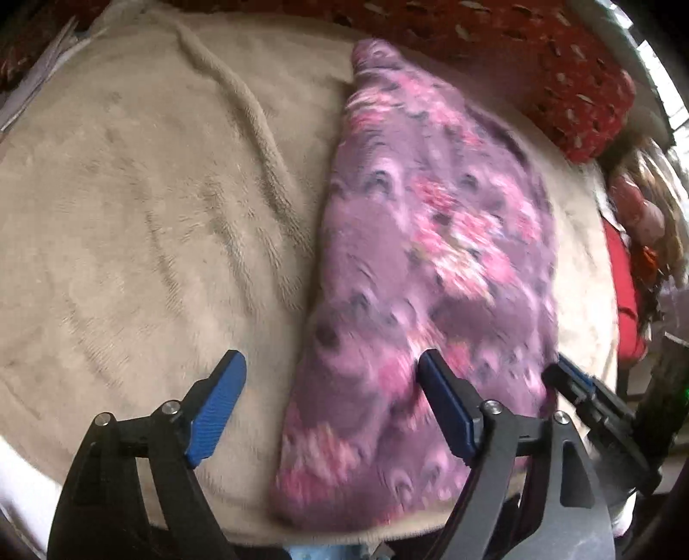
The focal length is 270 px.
Q: How much distance separates the camera from the spot at column 228, row 139? Roughly is fine. Don't use digits.
A: Thirteen centimetres
Q: Given 21 centimetres, is the spot at column 327, row 183 nearer the camera than that? True or false?
A: True
Q: How far from the camera would you say the beige fleece blanket at column 150, row 215 is? Roughly is fine. Don't use digits.
A: Eleven centimetres
Q: The spot at column 115, row 317 — depth? Roughly is fine. Don't use digits.
A: Nine centimetres
Q: please estimate depth for the spot at column 166, row 345
Roughly is fine. Don't use digits.
A: Ten centimetres
